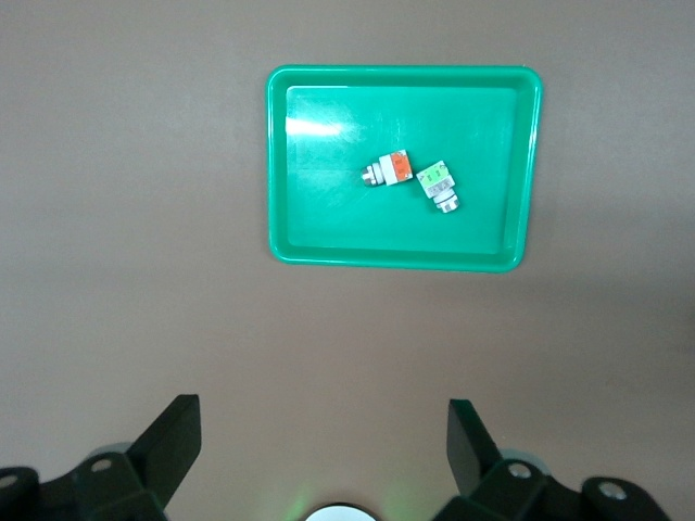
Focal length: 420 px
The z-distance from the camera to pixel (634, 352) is 590 millimetres.
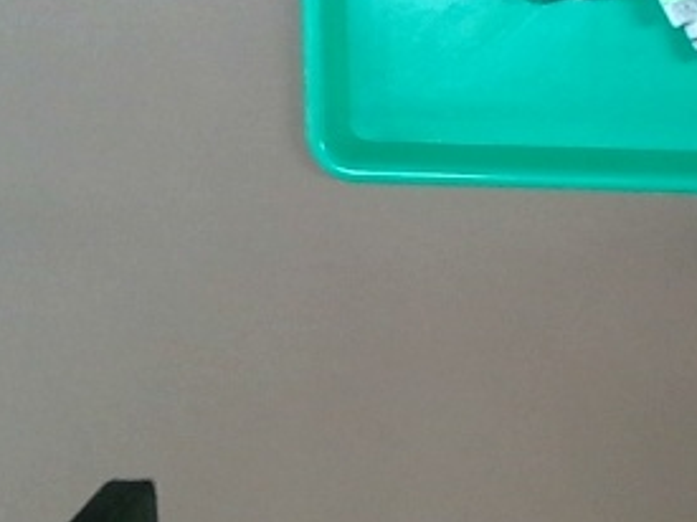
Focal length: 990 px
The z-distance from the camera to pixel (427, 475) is 663 millimetres.
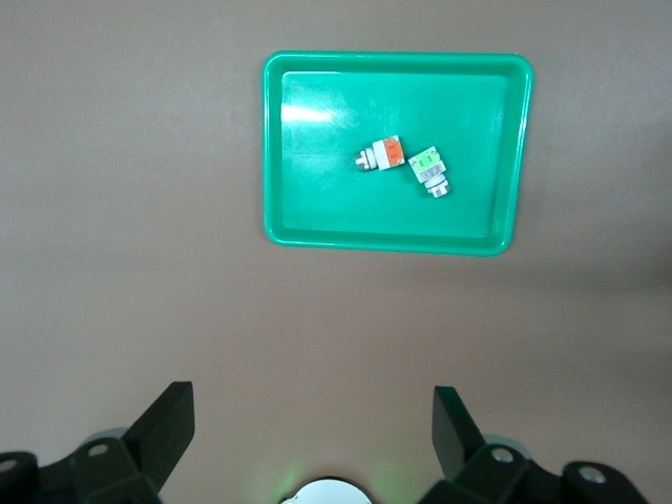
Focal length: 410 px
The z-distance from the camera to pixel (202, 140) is 570 millimetres.
